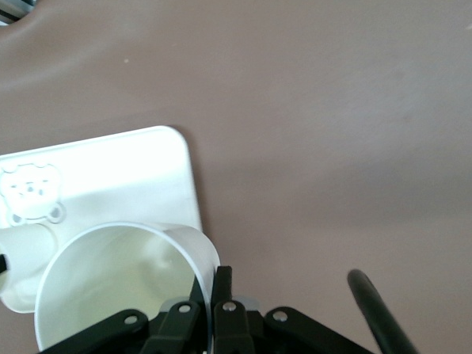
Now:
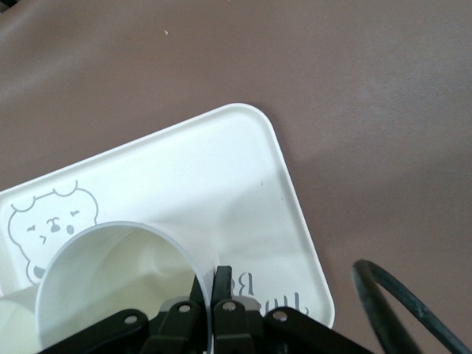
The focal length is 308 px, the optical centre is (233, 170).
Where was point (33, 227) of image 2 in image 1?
[15, 186]
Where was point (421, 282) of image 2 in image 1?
[272, 270]
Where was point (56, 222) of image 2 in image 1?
[31, 185]
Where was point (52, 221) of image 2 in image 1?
[29, 184]
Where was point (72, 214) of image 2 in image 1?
[43, 181]
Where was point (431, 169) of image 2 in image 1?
[292, 194]
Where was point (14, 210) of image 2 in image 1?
[3, 171]
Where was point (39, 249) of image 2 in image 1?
[17, 202]
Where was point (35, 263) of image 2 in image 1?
[14, 211]
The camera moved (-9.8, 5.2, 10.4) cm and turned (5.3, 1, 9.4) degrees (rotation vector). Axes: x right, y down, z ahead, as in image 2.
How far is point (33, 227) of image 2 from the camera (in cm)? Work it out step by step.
Match in image 1: (15, 186)
Lens distortion: small
With the camera's turn undone = (15, 186) rotated by (-5.3, -1, -9.4) degrees = (12, 252)
Disparity in y = 252 − 227 = 25 px
Pixels from centre = 252 − 170 = 82 px
Depth = (focal length × move down − pixels from centre × move ahead) / disparity = (308 × 5.2 − 82 × 10.4) / 25 = (1601.6 − 852.8) / 25 = 748.8 / 25 = 30.0 cm
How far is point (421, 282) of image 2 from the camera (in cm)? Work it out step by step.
Match in image 1: (272, 270)
Lens distortion: small
With the camera's turn undone = (272, 270) rotated by (-5.3, -1, -9.4) degrees = (286, 294)
Disparity in x = 286 − 421 = -135 px
Pixels from centre = 286 − 233 = 53 px
Depth = (focal length × move right − pixels from centre × move ahead) / disparity = (308 × (-9.8) − 53 × 10.4) / (-135) = (-3018.4 − 551.2) / (-135) = -3569.6 / (-135) = 26.4 cm
